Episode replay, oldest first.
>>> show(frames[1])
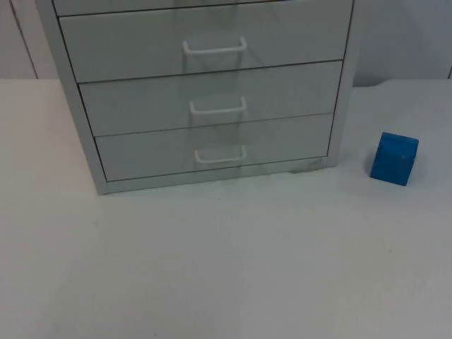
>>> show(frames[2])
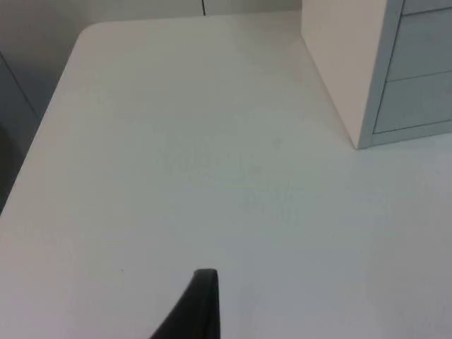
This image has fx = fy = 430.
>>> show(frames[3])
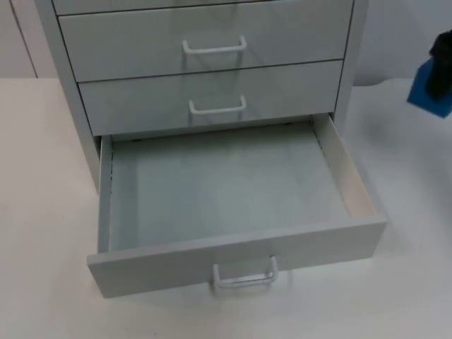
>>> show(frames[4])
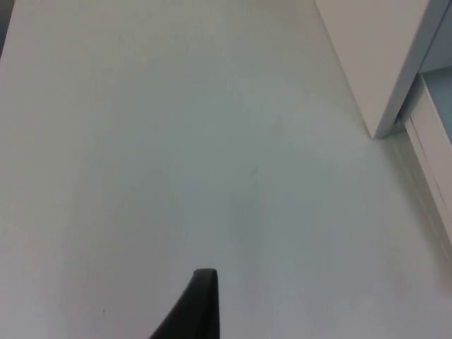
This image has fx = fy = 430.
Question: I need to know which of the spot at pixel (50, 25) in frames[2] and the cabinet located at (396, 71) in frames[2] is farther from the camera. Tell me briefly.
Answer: The spot at pixel (50, 25) in frames[2] sits farther back.

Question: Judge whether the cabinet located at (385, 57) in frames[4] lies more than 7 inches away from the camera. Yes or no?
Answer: Yes

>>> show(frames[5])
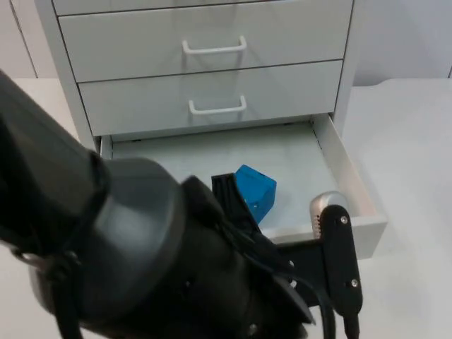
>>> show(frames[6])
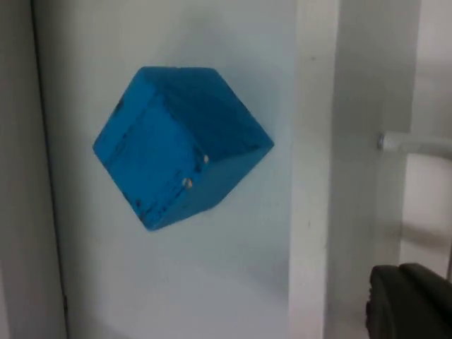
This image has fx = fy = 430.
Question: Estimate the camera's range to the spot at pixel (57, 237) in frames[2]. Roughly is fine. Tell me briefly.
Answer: Maybe 18 inches.

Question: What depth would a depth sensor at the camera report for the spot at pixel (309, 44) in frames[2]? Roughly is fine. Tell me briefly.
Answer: Maybe 25 inches.

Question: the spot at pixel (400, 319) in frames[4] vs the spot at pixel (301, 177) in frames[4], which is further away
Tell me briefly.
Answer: That would be the spot at pixel (301, 177) in frames[4].

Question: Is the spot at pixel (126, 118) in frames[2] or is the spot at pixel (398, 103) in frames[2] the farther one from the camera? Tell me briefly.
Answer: The spot at pixel (126, 118) in frames[2].

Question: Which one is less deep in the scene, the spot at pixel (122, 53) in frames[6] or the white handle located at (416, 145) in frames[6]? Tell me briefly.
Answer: The white handle located at (416, 145) in frames[6], by the look of it.

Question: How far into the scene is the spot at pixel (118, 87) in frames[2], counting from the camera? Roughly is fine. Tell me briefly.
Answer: 25 inches.

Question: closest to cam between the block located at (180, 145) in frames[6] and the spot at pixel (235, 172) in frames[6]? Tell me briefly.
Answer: It looks like the block located at (180, 145) in frames[6] is nearer.

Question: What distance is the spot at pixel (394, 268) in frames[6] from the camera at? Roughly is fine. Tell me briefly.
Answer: 5 inches from the camera.

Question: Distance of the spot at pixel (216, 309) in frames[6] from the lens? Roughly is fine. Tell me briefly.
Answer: The depth is 10 inches.

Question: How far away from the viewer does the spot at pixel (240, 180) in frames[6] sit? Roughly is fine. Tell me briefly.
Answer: Estimated at 9 inches.

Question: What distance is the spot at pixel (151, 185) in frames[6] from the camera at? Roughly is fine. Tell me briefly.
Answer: Estimated at 7 inches.

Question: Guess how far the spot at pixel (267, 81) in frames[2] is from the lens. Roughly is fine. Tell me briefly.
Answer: I'd say 24 inches.

